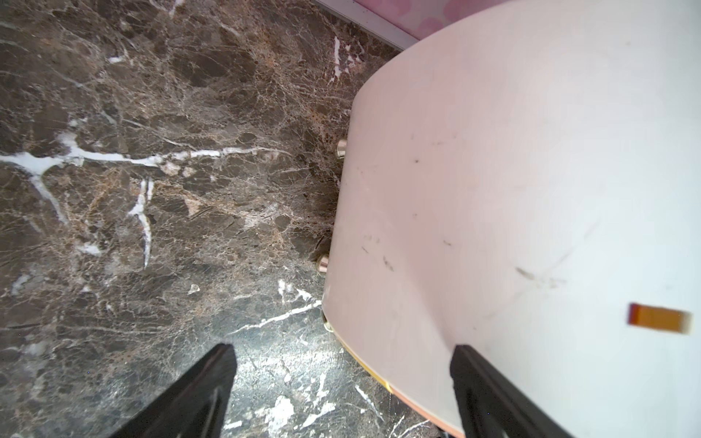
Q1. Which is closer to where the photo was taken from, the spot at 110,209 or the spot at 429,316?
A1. The spot at 429,316

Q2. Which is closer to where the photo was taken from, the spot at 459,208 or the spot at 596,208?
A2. The spot at 596,208

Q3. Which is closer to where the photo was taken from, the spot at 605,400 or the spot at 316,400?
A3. The spot at 605,400

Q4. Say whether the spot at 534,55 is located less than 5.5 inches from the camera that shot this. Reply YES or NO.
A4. YES

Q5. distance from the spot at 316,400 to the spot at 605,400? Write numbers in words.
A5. Twelve inches

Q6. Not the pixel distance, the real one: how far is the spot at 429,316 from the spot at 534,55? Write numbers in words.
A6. Four inches

